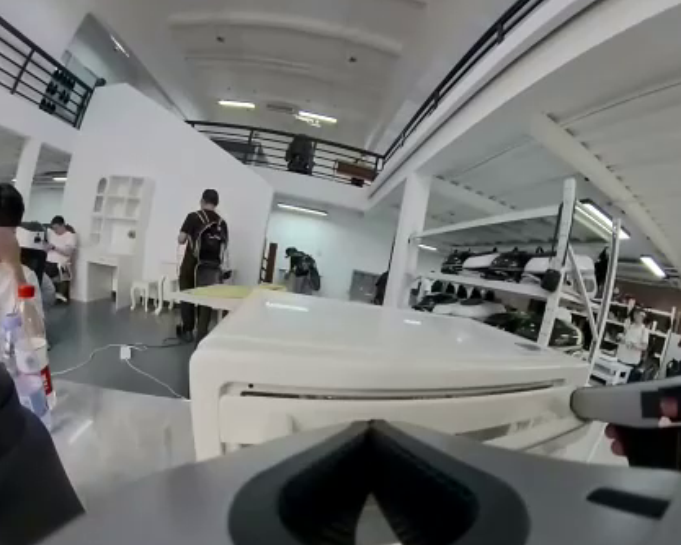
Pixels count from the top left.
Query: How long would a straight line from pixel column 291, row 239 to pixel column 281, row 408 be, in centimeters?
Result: roughly 502.7 cm
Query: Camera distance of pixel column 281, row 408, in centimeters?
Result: roughly 12.5 cm
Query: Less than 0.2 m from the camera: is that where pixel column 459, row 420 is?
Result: yes
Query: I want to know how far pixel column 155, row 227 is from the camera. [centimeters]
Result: roughly 284.4 cm
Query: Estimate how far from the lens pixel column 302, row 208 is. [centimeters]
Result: roughly 496.1 cm
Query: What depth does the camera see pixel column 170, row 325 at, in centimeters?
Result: roughly 260.2 cm
